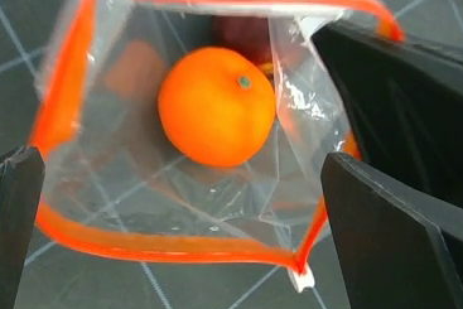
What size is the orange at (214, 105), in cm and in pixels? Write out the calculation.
Real size ≈ 7.5 cm
Opposite edges: (175, 65), (258, 149)
Apparent size = √((258 - 175)² + (149 - 65)²) = 118 px
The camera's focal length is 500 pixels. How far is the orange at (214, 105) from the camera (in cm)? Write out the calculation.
Distance = focal length · real size / apparent size = 500 · 7.5 / 118 = 31.8 cm
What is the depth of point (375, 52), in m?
0.18
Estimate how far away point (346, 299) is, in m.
0.39
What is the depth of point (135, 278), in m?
0.32
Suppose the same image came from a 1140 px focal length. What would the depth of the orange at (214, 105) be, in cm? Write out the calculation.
Distance = focal length · real size / apparent size = 1140 · 7.5 / 118 = 72.5 cm
